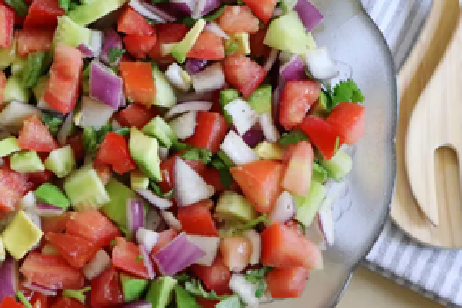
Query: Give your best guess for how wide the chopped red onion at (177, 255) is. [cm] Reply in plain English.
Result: The real-world width of the chopped red onion at (177, 255) is close to 1.1 centimetres.
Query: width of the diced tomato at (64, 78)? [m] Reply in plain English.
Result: A grasp on the diced tomato at (64, 78) requires a jaw opening of about 0.011 metres.
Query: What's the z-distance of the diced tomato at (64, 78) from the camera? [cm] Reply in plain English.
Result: The camera is separated from the diced tomato at (64, 78) by 37.9 centimetres.
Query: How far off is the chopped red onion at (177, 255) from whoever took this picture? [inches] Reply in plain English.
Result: From where the picture was taken, the chopped red onion at (177, 255) is about 14.9 inches away.
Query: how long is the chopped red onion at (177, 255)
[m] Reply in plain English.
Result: The overall length of the chopped red onion at (177, 255) works out to 0.016 metres.
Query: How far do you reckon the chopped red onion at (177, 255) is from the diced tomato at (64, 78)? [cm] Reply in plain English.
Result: As the crow flies, the chopped red onion at (177, 255) to the diced tomato at (64, 78) is 7.6 centimetres.
